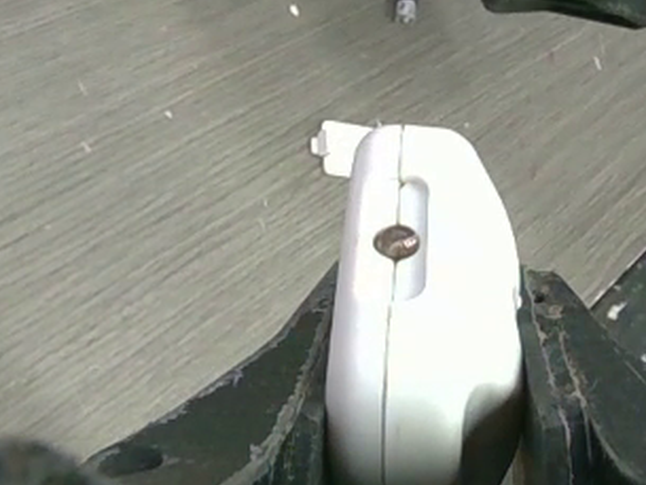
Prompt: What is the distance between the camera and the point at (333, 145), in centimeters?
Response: 38.9

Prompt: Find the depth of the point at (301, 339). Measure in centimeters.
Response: 10.8

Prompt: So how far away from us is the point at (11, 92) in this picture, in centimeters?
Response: 33.4

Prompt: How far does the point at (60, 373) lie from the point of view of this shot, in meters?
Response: 0.317

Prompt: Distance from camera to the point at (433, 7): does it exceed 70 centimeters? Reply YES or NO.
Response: NO

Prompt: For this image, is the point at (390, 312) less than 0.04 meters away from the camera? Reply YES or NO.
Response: NO

